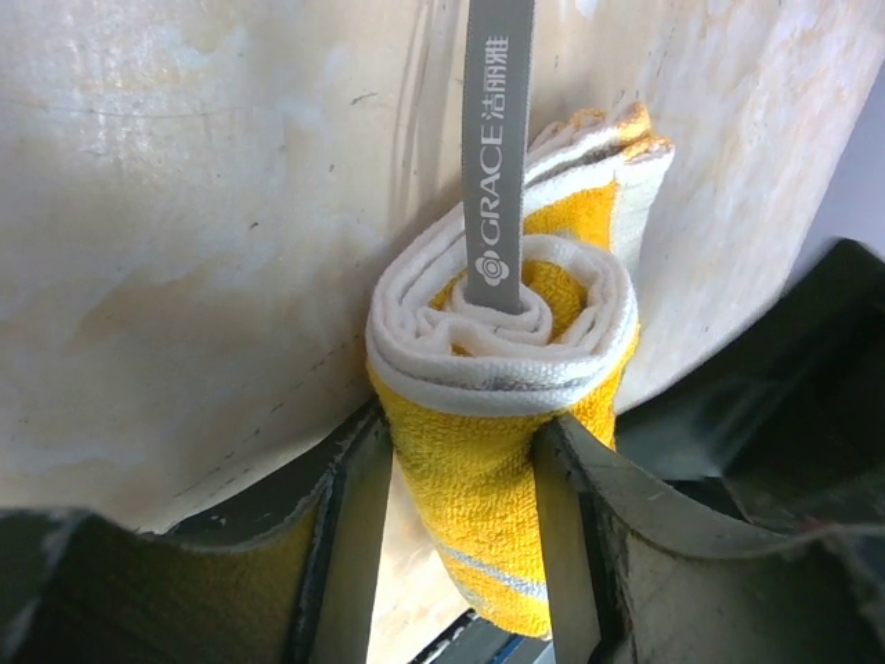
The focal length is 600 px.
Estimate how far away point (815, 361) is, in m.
0.195
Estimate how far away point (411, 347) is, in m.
0.118
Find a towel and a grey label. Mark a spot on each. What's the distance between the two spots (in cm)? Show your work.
Towel: pixel (479, 370), depth ≈ 11.5 cm
Grey label: pixel (498, 47), depth ≈ 10.4 cm
Offset in the image plane ≈ 5.7 cm
Depth offset = 11.5 - 10.4 = 1.1 cm
Distance = sqrt(offset in the image plane^2 + depth offset^2) = sqrt(5.7^2 + 1.1^2) = 5.8 cm
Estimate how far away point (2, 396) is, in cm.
8.2
